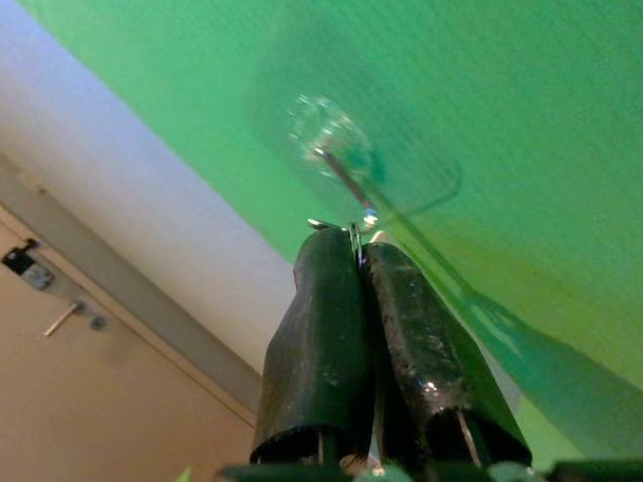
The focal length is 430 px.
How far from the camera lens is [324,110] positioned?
10.0 centimetres

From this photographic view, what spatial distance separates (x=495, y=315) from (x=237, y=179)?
0.352ft

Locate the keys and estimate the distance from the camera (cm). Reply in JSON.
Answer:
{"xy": [355, 236], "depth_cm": 11.3}

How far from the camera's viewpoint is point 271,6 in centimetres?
8.9

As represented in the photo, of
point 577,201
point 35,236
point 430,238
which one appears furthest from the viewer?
point 35,236

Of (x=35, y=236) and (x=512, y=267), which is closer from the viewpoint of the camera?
(x=512, y=267)

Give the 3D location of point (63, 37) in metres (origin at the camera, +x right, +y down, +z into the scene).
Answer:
(-0.108, -0.086, 0.179)

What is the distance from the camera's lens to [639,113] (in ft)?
0.200

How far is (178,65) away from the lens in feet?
0.432

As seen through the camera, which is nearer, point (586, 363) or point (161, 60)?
point (586, 363)

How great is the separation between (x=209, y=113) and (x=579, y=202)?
11.2 cm

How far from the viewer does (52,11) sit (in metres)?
0.166

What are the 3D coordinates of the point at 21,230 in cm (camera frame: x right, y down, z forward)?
(-64.0, -2.2, 91.2)

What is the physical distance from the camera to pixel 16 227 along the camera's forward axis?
908 millimetres

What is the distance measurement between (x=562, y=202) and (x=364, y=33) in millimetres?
47

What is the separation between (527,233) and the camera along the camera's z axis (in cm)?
8.6

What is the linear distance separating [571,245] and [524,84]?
0.034m

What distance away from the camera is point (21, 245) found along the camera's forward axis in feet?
3.004
